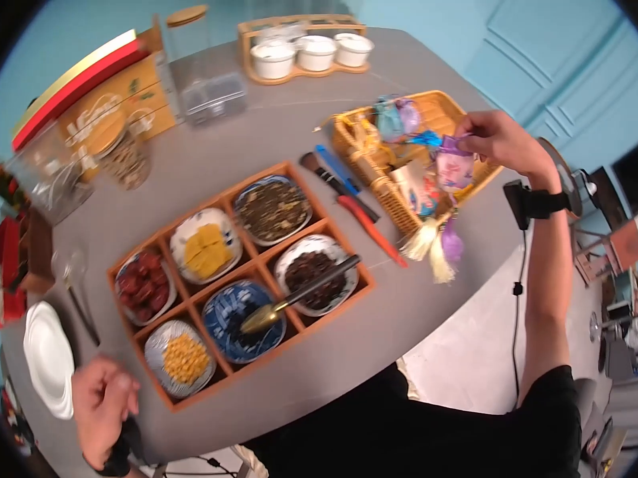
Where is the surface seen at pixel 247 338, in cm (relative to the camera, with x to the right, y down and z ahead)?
(-9.2, 12.6, 28.5)

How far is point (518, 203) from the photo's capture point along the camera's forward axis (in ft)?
0.826

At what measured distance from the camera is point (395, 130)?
1.348 ft

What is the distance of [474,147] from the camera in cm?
24.1

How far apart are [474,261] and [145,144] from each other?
0.650 metres

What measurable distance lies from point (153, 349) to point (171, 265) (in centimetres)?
11.8

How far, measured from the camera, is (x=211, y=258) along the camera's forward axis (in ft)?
0.955

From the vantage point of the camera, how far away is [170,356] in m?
0.256

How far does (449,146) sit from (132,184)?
0.506 meters

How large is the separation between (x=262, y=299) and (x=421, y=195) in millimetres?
299

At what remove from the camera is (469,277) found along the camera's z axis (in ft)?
1.239

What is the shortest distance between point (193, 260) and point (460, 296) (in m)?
0.426

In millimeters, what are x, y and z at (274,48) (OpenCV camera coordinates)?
(-102, -417, 408)

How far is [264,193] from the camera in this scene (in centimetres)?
32.2

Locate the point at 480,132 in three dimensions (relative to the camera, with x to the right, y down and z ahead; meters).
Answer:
(0.219, -0.150, 0.259)

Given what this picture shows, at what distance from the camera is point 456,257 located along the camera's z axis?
0.381 meters

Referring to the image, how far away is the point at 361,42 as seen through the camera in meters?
0.467

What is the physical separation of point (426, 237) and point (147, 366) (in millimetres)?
426
